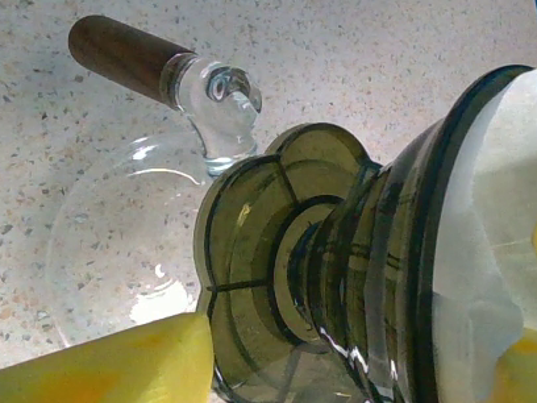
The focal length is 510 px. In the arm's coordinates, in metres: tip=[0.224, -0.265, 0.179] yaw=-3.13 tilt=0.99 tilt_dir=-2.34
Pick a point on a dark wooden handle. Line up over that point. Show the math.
Dark wooden handle: pixel (148, 63)
Where the gripper would land: (334, 342)
Gap right in the picture ≈ 0.006 m, after correcting for the viewing angle (in raw pixels, the point is left of the landing spot)
Gap up in the picture ≈ 0.077 m
Picture right, in the arm's axes = (cos(yaw), sin(yaw)) = (cos(-3.13), sin(-3.13)) = (-1.000, -0.012)
Picture up, in the arm's axes = (-sin(yaw), cos(yaw)) = (0.012, -1.000)
Move = gap right * picture right + gap up * picture up = 0.006 * (-1.000, -0.012) + 0.077 * (0.012, -1.000) = (-0.005, -0.077) m
New position = tip + move = (0.224, -0.265) + (-0.005, -0.077) = (0.219, -0.342) m
Length of the move = sqrt((-0.005)^2 + (-0.077)^2) = 0.077 m
Lined up before the move (within 0.02 m)? 0.077 >= 0.02, so no
